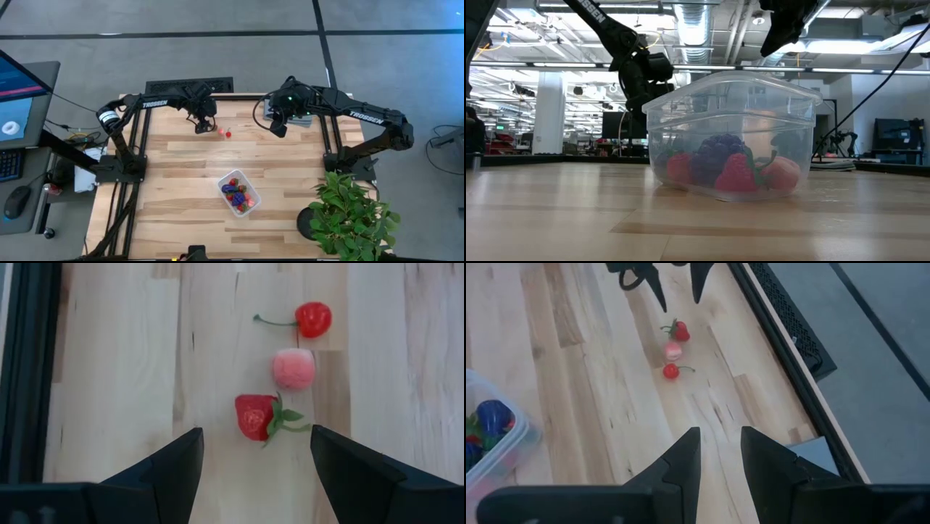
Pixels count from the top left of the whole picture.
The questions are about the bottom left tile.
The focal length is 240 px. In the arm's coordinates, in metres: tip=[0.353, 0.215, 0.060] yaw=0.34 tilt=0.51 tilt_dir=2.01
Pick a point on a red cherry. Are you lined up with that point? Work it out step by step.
Red cherry: at (313, 320)
Going straight down, the gripper lands at: (254, 436)
Offset right in the image ~ 0.042 m
Offset up in the image ~ 0.079 m
Image right, in the arm's axes = (cos(yaw), sin(yaw)) = (cos(0.34), sin(0.34)) = (0.943, 0.333)
Image up, in the arm's axes = (-sin(yaw), cos(yaw)) = (-0.333, 0.943)
Move = offset right * image right + offset up * image up = 0.042 * (0.943, 0.333) + 0.079 * (-0.333, 0.943) = (0.013, 0.088) m
Target = tip + move = (0.353, 0.215) + (0.013, 0.088) = (0.366, 0.303) m
Distance to move = sqrt(0.013**2 + 0.088**2) = 0.089 m
Lined up (within 0.02 m)? 0.089 >= 0.02, so no
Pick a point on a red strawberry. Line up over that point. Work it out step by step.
Red strawberry: at (255, 416)
Going straight down, the gripper lands at: (254, 436)
Offset right in the image ~ 0.001 m
Offset up in the image ~ 0.011 m
Image right, in the arm's axes = (cos(yaw), sin(yaw)) = (cos(0.34), sin(0.34)) = (0.943, 0.333)
Image up, in the arm's axes = (-sin(yaw), cos(yaw)) = (-0.333, 0.943)
Move = offset right * image right + offset up * image up = 0.001 * (0.943, 0.333) + 0.011 * (-0.333, 0.943) = (-0.003, 0.011) m
Target = tip + move = (0.353, 0.215) + (-0.003, 0.011) = (0.350, 0.226) m
Distance to move = sqrt((-0.003)**2 + 0.011**2) = 0.011 m
Lined up before the move (within 0.02 m)? 0.011 < 0.02, so yes
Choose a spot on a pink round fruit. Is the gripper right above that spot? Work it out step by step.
Pink round fruit: at (294, 369)
Going straight down, the gripper lands at: (254, 436)
Offset right in the image ~ 0.027 m
Offset up in the image ~ 0.043 m
Image right, in the arm's axes = (cos(yaw), sin(yaw)) = (cos(0.34), sin(0.34)) = (0.943, 0.333)
Image up, in the arm's axes = (-sin(yaw), cos(yaw)) = (-0.333, 0.943)
Move = offset right * image right + offset up * image up = 0.027 * (0.943, 0.333) + 0.043 * (-0.333, 0.943) = (0.011, 0.050) m
Target = tip + move = (0.353, 0.215) + (0.011, 0.050) = (0.364, 0.265) m
Distance to move = sqrt(0.011**2 + 0.050**2) = 0.051 m
Lined up (within 0.02 m)? 0.051 >= 0.02, so no
